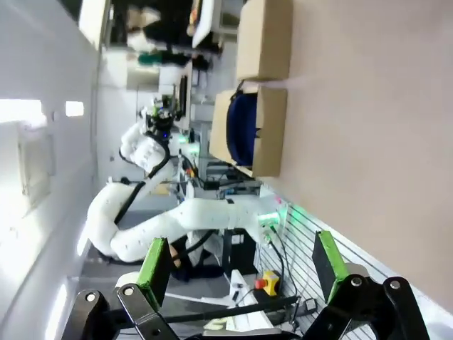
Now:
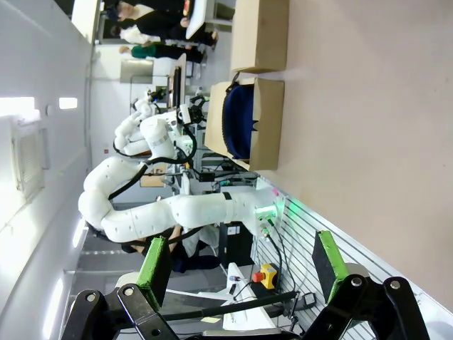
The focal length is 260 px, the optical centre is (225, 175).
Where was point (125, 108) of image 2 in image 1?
[131, 116]
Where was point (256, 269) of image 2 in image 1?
[259, 276]
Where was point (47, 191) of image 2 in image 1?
[52, 196]
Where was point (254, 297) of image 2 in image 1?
[256, 303]
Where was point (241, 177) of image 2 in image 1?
[245, 186]
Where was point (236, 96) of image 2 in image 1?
[240, 104]
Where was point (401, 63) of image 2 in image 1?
[397, 70]
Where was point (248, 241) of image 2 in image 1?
[251, 250]
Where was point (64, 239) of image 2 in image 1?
[68, 246]
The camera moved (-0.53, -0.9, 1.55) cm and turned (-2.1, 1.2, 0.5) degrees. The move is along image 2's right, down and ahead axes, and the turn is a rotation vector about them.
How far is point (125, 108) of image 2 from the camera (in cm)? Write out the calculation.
Same point in image 1: (131, 116)
Lens distortion: too large to triangulate
Depth by eye ≈ 521.1 cm
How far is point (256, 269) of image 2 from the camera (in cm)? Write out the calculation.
Same point in image 1: (259, 276)
Lens distortion: too large to triangulate
Depth by eye ≈ 116.1 cm
